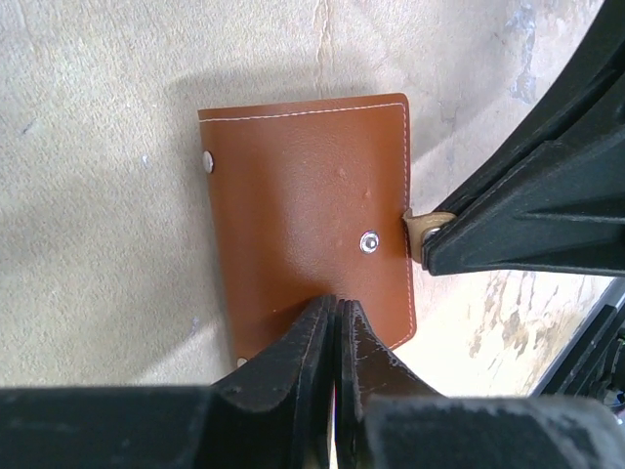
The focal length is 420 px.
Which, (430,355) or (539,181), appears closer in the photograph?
(539,181)

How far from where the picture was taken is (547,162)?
12.4 centimetres

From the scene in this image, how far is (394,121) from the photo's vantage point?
151 mm

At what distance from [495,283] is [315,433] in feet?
0.706

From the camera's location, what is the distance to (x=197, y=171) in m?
0.145

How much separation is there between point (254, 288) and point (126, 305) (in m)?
0.040

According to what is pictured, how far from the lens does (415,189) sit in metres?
0.208

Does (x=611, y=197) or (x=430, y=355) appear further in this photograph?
(x=430, y=355)

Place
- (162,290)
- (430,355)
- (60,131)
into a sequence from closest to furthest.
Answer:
(60,131)
(162,290)
(430,355)

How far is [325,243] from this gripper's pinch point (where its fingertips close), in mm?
23

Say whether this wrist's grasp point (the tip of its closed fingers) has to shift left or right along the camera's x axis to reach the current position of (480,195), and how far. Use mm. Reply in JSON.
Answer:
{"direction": "right", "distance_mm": 50}

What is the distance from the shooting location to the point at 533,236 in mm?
143

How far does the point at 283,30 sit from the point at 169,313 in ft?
0.351

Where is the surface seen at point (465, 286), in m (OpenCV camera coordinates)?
(0.094, 0.032, 0.249)

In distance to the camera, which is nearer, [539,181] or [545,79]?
[539,181]

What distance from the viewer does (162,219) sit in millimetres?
141

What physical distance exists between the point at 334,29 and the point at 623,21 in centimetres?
9.8

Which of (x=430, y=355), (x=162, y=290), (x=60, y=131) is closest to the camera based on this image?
(x=60, y=131)

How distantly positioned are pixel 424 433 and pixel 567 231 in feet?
0.460

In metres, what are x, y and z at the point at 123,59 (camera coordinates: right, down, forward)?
(-0.054, -0.050, 0.127)

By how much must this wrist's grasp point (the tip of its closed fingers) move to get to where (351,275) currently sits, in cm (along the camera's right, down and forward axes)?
(0.6, -1.1, 0.7)

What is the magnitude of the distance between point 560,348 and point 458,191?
29.5cm

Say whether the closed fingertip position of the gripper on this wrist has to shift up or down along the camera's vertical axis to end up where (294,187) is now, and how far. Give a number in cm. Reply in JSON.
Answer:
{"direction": "up", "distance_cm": 4.1}

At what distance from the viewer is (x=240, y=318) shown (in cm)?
14.6

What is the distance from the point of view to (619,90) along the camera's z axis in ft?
0.362

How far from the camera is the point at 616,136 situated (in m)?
0.109

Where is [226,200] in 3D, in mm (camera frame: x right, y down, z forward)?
(-26, -10, 134)
